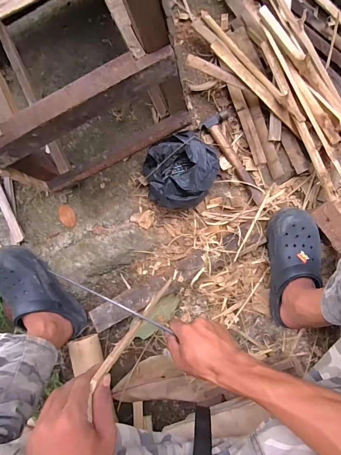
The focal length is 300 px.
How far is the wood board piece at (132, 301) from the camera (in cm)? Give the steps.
Edges: (91, 322), (166, 281)
Real size across the view ≈ 20.4 cm
Size in the image = sqrt((166 - 91)^2 + (322 - 281)^2) = 85 px
Depth = focal length * real size / size in the image = 300 * 20.4 / 85 = 72.0 cm
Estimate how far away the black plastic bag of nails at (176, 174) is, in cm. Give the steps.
Edges: (184, 131), (184, 209)
Real size across the view ≈ 18.2 cm
Size in the image = 209 - 131 = 78 px
Depth = focal length * real size / size in the image = 300 * 18.2 / 78 = 70.0 cm
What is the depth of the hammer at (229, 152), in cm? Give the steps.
Edges: (220, 112), (257, 205)
Real size across the view ≈ 24.3 cm
Size in the image = sqrt((257 - 220)^2 + (205 - 112)^2) = 100 px
Depth = focal length * real size / size in the image = 300 * 24.3 / 100 = 72.9 cm
